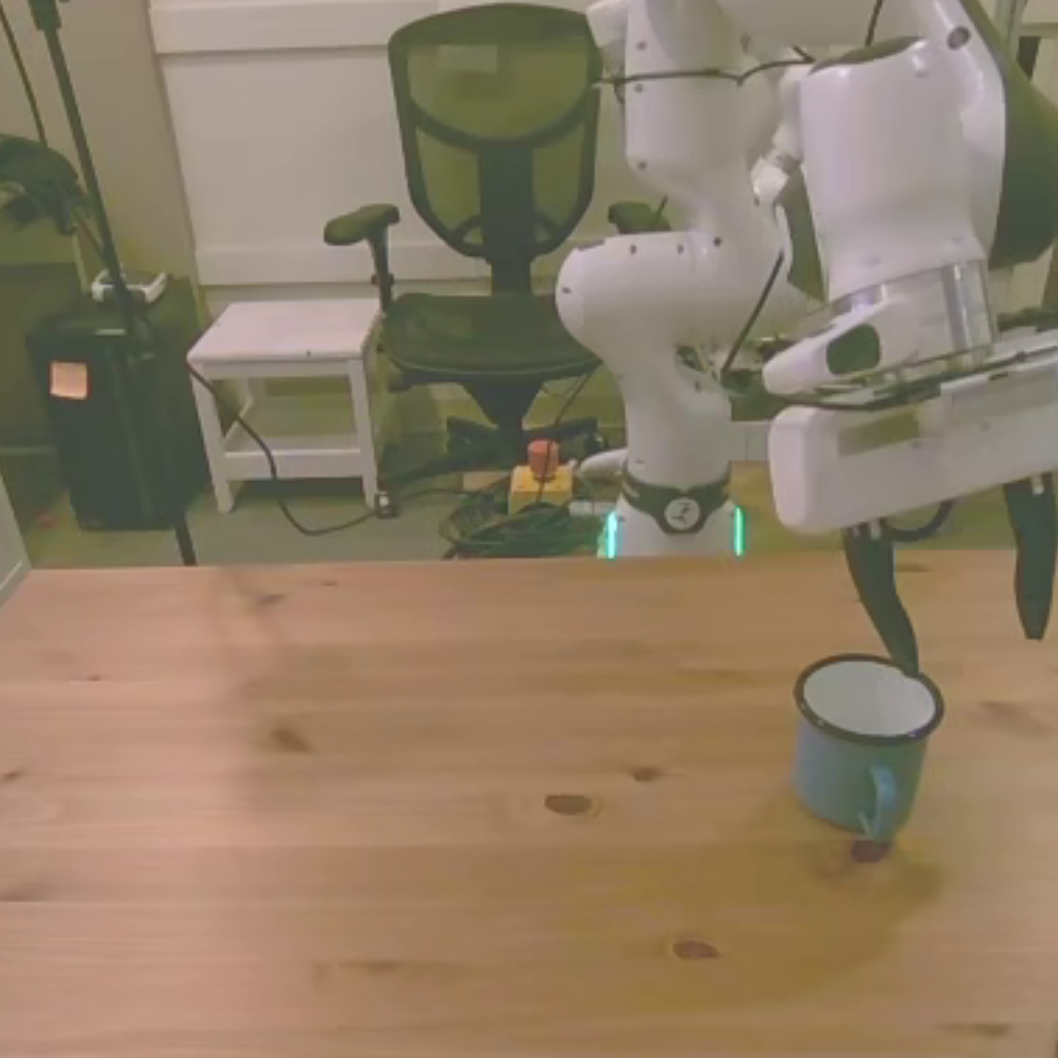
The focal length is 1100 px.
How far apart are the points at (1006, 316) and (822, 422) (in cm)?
13.9
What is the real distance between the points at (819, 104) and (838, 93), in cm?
1.3
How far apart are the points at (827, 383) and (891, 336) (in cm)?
4.2
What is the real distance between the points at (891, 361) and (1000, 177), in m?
0.157
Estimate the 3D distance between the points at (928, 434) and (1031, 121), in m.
0.205
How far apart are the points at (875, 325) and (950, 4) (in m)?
0.273
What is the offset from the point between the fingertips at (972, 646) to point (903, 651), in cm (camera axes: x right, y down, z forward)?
-4.8, 0.3, -1.6
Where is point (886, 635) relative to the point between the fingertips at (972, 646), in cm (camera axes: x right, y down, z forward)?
-5.4, -0.7, -0.6
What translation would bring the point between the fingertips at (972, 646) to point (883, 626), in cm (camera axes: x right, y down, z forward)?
-5.6, -1.2, -0.7
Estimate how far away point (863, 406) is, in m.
0.618
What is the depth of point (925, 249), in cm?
59.4
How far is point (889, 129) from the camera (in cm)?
58.6
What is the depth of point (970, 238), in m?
0.604
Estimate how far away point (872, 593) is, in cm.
65.3
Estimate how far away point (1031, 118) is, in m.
0.655
